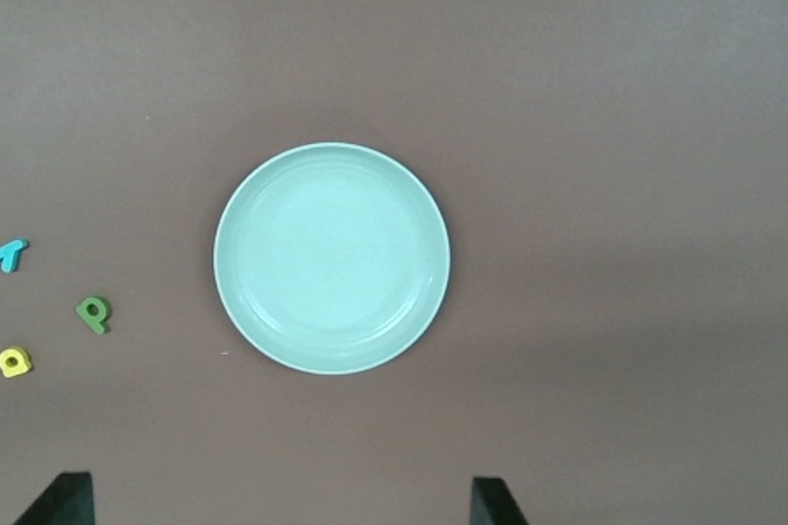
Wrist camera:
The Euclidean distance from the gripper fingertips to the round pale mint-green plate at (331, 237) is 399 millimeters.
